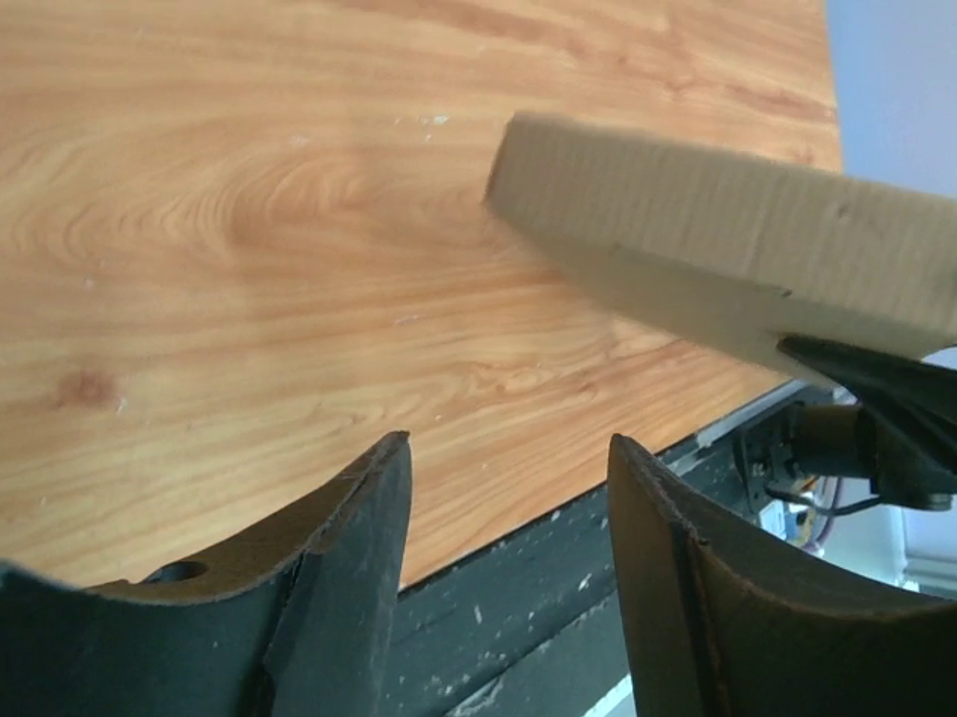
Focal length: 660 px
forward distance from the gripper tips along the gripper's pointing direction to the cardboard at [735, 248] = 2.1 inches
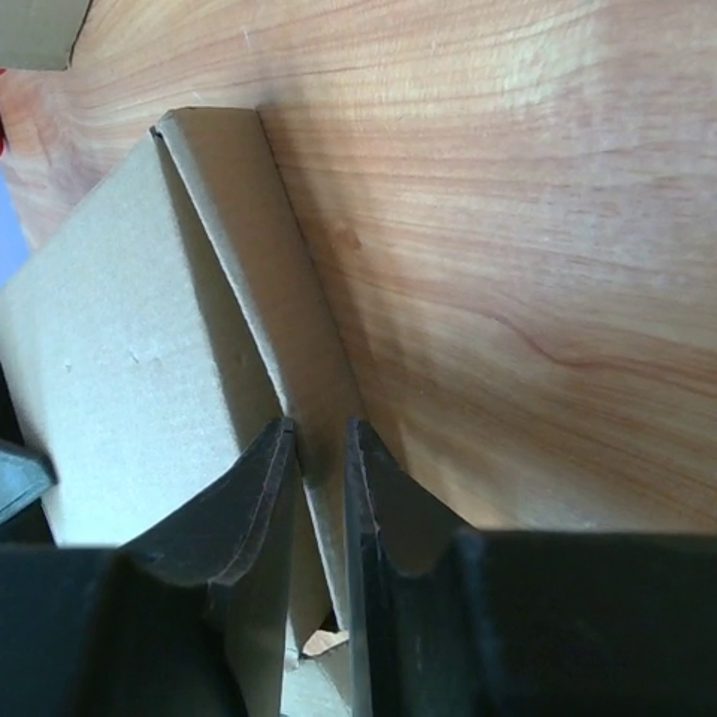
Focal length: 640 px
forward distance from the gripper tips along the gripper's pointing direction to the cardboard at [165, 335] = 1.3 inches
